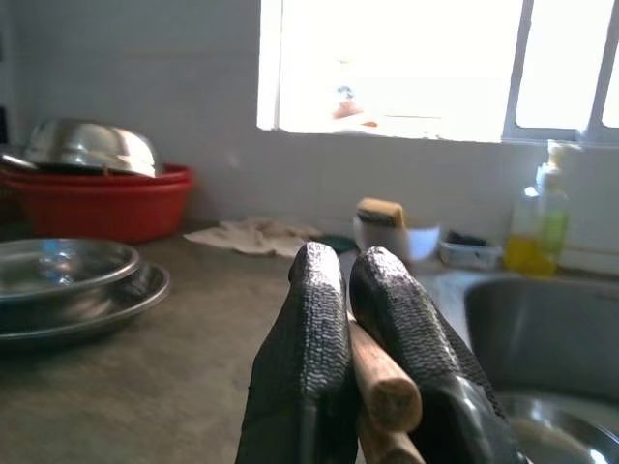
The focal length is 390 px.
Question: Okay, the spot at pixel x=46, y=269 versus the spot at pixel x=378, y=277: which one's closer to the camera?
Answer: Pretty sure it's the spot at pixel x=378, y=277.

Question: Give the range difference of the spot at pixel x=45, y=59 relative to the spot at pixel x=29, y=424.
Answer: It's 25.8 inches farther away.

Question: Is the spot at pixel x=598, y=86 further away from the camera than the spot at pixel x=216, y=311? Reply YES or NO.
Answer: YES.

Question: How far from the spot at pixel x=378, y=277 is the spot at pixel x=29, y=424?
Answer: Around 9.4 inches, point to point.

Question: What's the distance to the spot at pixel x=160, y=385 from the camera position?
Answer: Depth: 10.2 inches.

